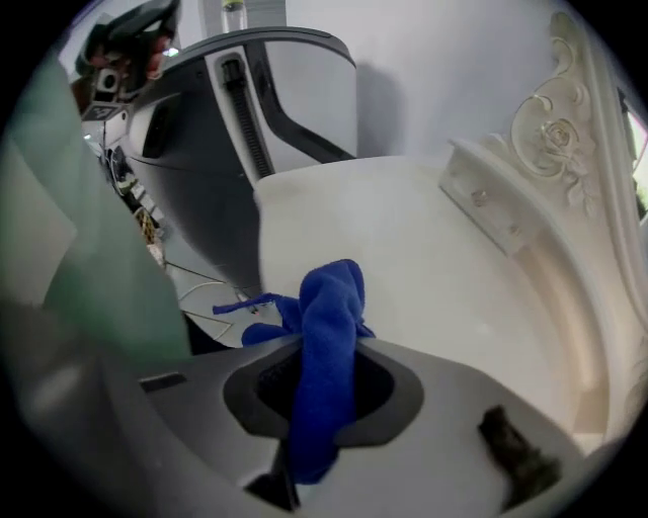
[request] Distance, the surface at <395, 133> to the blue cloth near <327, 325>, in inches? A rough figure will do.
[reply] 24 inches
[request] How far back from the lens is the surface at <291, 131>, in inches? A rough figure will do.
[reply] 11 inches
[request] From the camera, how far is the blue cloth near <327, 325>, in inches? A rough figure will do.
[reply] 3 inches
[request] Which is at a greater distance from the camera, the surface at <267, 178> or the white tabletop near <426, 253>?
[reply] the surface at <267, 178>
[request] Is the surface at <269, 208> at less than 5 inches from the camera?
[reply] no
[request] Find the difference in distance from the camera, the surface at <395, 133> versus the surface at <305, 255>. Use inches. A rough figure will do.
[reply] 9 inches
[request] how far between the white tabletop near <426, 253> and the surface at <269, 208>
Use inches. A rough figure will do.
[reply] 8 inches
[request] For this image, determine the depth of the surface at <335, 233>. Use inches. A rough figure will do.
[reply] 7 inches
